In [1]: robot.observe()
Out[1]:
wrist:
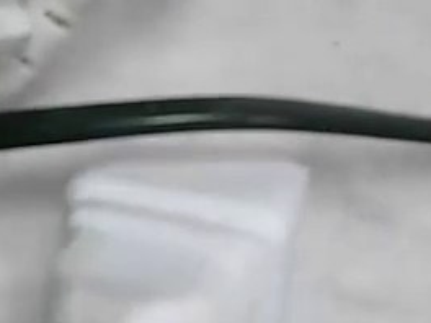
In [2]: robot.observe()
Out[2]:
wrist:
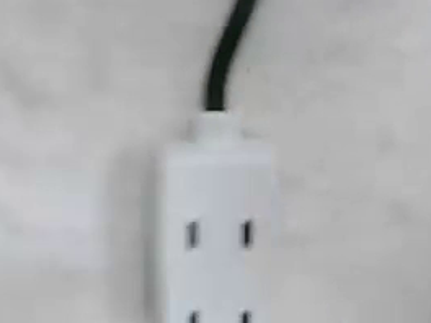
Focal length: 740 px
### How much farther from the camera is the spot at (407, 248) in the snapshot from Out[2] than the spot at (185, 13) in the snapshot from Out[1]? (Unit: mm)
98

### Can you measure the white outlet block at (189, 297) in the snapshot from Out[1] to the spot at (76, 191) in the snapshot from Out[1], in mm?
21

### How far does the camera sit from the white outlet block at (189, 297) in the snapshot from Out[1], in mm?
99

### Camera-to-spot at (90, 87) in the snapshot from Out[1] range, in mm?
94

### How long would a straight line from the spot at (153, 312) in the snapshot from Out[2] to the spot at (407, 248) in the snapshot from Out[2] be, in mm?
65

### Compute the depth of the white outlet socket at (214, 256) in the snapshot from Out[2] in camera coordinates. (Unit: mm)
185

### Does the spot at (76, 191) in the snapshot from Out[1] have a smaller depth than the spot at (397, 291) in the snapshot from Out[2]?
Yes

